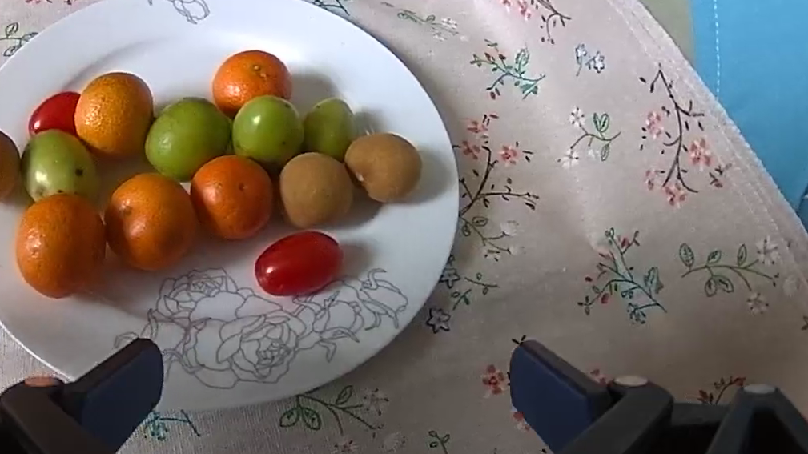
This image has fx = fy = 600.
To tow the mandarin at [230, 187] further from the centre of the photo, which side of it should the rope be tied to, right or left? left
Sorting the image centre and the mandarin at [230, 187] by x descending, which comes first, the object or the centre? the centre
